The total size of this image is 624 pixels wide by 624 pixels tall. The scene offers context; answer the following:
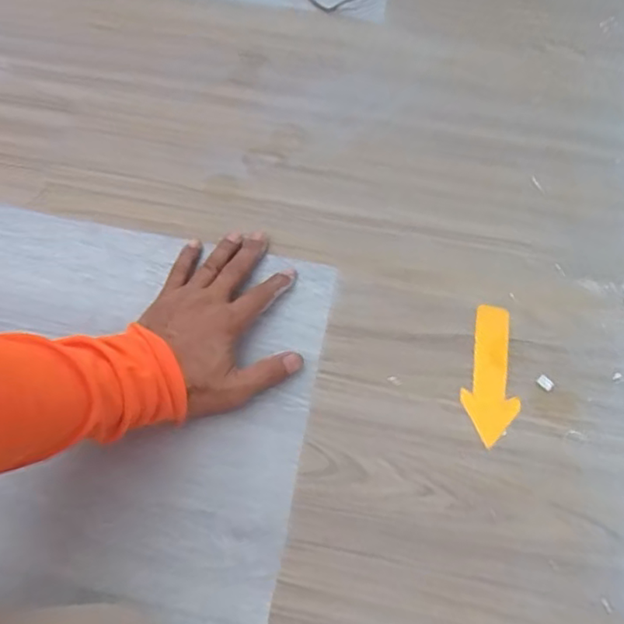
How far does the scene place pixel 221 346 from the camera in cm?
49.8

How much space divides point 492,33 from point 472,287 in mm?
301

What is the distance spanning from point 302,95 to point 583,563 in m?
0.501

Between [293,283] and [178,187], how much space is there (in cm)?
15.5

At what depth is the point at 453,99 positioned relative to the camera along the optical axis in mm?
637

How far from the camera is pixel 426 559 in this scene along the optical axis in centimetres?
48.7

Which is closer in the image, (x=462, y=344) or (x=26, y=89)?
(x=462, y=344)

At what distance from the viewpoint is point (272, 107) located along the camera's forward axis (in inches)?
24.95

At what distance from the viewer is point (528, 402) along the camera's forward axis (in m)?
0.525

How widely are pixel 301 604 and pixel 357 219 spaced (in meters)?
0.338

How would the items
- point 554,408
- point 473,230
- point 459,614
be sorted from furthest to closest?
point 473,230 > point 554,408 > point 459,614

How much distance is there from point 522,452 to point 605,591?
11.4 cm

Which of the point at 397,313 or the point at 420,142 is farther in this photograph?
the point at 420,142

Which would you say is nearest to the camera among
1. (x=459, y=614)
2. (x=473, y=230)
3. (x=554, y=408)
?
(x=459, y=614)

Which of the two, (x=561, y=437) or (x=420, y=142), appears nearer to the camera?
(x=561, y=437)

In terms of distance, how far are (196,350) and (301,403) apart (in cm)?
10.1

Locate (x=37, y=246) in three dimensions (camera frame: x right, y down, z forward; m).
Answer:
(-0.260, -0.062, 0.578)

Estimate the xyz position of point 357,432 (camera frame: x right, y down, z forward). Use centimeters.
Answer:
(3.8, 10.1, 52.4)

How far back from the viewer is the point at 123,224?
0.588m

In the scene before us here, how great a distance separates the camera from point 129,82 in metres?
0.651

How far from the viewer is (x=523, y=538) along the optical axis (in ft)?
1.606

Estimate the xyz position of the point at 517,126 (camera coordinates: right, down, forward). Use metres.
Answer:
(0.208, -0.189, 0.622)

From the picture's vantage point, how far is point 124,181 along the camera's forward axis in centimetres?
60.5
